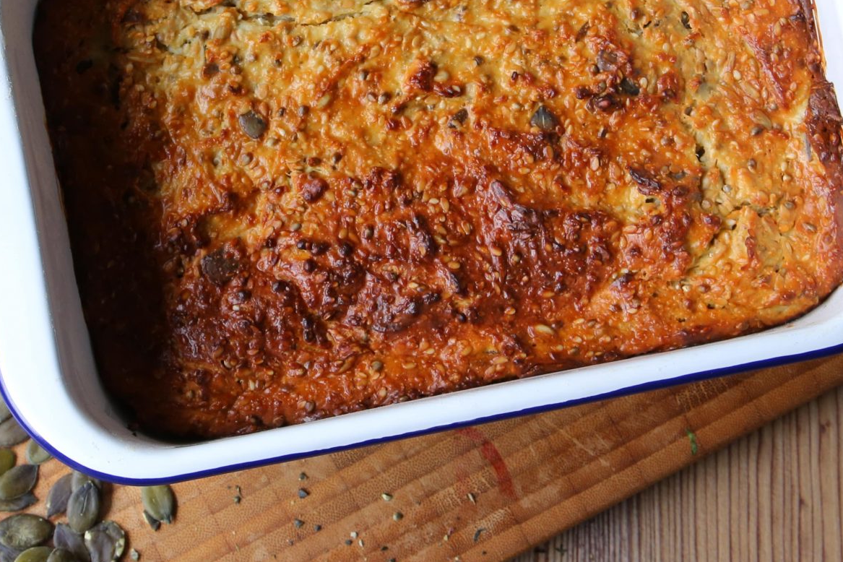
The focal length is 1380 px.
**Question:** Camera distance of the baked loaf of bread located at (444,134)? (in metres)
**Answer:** Roughly 0.387 metres

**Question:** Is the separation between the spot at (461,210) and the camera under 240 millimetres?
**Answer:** Nope

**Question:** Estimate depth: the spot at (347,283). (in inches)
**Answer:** Roughly 15.2 inches

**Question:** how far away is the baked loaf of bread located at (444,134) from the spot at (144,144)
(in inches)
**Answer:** Roughly 3.3 inches

